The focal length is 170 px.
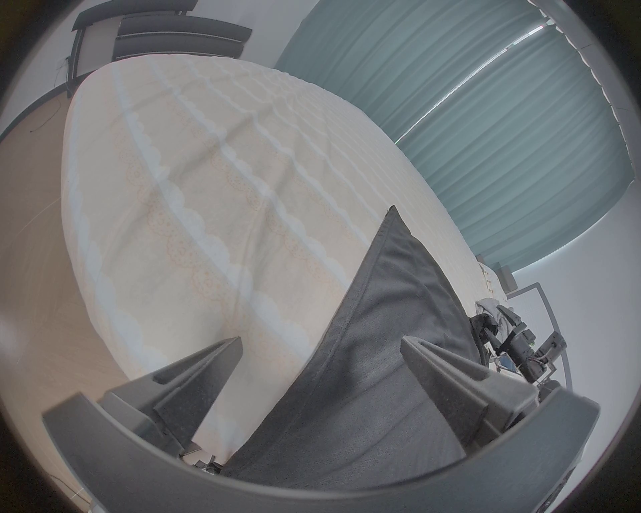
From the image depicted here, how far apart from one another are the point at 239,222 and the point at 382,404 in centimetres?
20.5

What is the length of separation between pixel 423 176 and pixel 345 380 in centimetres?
167.3

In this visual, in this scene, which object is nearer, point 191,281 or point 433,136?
point 191,281

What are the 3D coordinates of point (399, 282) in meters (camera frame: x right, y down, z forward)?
(0.105, 0.034, 0.213)

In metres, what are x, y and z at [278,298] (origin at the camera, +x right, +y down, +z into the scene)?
(-0.030, 0.030, 0.122)

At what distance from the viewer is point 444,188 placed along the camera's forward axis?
1.24 meters

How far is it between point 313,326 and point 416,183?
81.7 cm

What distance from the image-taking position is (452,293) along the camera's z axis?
12.95 inches

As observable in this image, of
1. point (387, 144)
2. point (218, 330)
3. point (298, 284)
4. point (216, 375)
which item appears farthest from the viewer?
point (387, 144)

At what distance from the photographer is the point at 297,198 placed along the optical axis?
0.18 meters

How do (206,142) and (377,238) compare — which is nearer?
(206,142)

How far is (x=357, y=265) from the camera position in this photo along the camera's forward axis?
0.19 meters

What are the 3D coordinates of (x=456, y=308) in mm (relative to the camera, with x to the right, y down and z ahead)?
(303, 113, 313)

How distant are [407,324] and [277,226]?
18.7 cm

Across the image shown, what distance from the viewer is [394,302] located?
192 millimetres

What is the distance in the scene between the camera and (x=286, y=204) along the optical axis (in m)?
0.17

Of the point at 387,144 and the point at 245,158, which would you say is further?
the point at 387,144

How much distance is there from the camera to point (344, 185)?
25.5 cm

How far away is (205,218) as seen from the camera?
114 mm

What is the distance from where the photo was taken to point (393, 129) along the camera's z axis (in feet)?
3.98

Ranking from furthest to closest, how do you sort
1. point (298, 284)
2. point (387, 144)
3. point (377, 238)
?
1. point (387, 144)
2. point (377, 238)
3. point (298, 284)

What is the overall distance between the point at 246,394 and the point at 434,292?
310 millimetres
